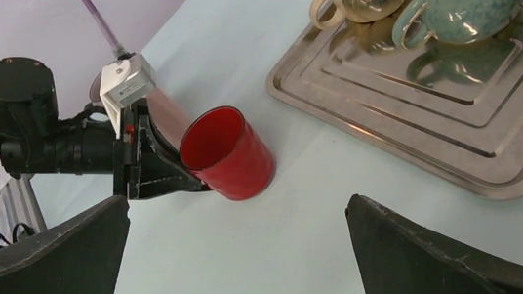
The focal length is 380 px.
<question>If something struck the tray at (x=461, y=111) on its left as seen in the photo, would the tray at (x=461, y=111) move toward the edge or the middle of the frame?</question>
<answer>the edge</answer>
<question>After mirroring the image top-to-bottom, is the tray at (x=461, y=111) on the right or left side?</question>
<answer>right</answer>
